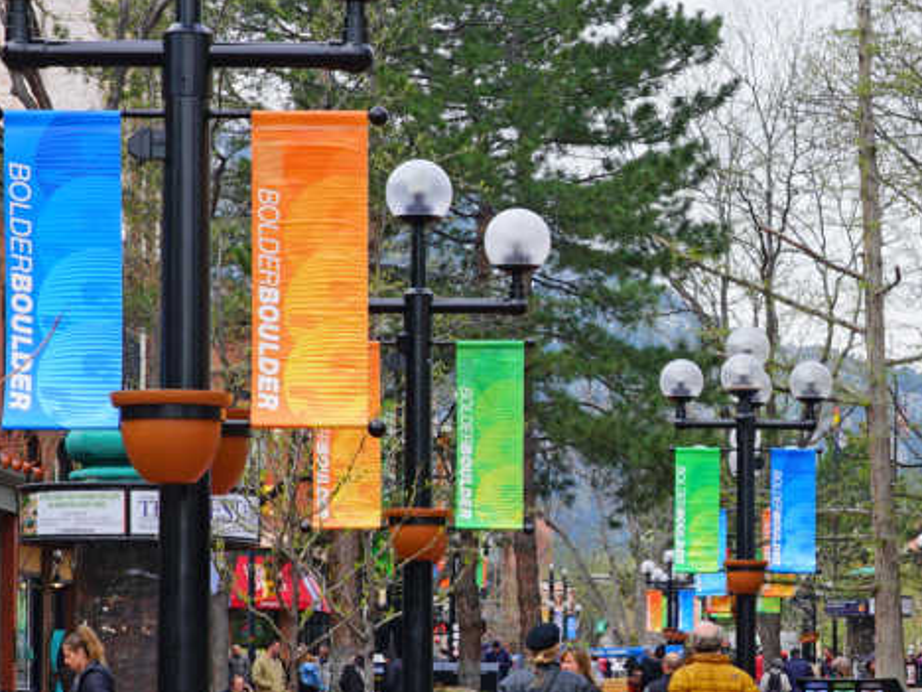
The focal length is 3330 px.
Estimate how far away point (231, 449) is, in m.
13.961
